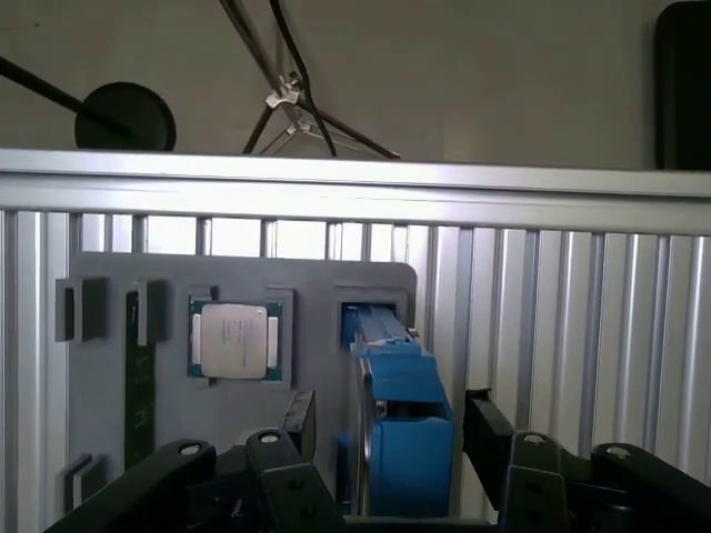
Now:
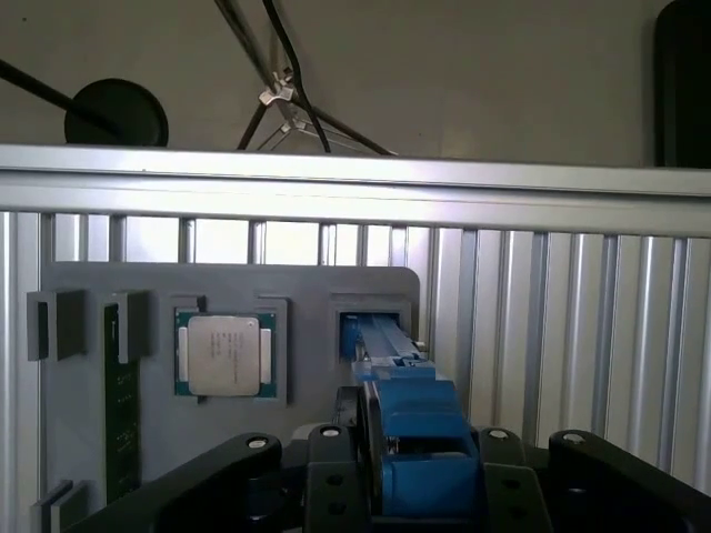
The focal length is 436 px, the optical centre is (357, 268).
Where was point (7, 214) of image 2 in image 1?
[38, 214]
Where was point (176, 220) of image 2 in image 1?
[193, 219]
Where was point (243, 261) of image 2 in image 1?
[255, 255]
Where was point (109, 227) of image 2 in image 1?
[132, 225]
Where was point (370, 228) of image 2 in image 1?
[373, 226]
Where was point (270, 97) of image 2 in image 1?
[276, 100]
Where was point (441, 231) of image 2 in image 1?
[440, 229]
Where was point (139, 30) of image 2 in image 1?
[148, 35]
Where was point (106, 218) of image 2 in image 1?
[129, 217]
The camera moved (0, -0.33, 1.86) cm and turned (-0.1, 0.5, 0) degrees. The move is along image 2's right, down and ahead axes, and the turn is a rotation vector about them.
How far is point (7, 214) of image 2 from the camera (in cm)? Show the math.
In image 1: (38, 214)
Lens distortion: small
Corrected for the turn = (38, 214) rotated by (0.1, -0.5, 0) degrees = (32, 213)
Parallax in x = 32 − 7 = 25 px
Pixels from centre = 32 − 357 = -325 px
Depth = (focal length × move right − pixels from centre × move ahead) / parallax = (436 × 0 − (-325) × 1.86) / 25 = (0 − (-604.5)) / 25 = 604.5 / 25 = 24.2 cm
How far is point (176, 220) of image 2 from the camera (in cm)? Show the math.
In image 1: (193, 219)
Lens distortion: small
Corrected for the turn = (193, 219) rotated by (0.1, -0.5, 0) degrees = (189, 218)
Parallax in x = 189 − 176 = 13 px
Pixels from centre = 189 − 357 = -168 px
Depth = (focal length × move right − pixels from centre × move ahead) / parallax = (436 × 0 − (-168) × 1.86) / 13 = (0 − (-312.48)) / 13 = 312.48 / 13 = 24.0 cm
